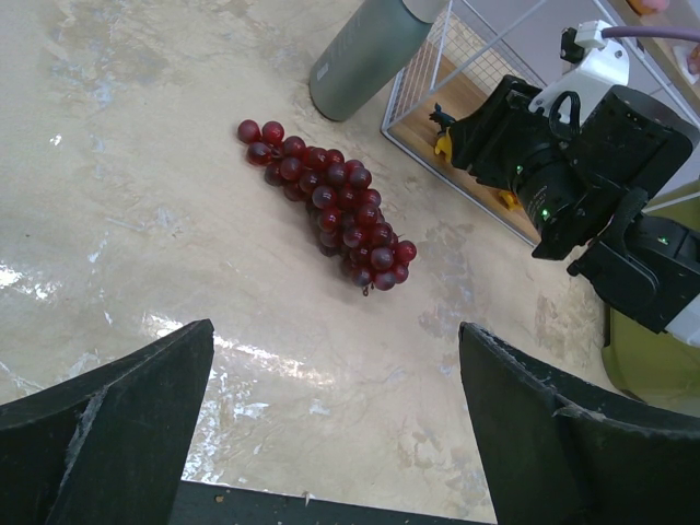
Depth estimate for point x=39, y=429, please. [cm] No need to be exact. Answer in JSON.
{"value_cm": 7}
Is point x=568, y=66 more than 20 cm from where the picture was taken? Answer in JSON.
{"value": true}
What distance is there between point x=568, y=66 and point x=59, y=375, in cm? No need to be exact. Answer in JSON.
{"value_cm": 45}
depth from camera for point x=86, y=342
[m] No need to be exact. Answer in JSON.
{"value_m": 0.28}
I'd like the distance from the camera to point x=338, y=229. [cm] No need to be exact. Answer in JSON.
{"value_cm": 38}
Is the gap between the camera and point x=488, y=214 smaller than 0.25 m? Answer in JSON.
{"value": false}
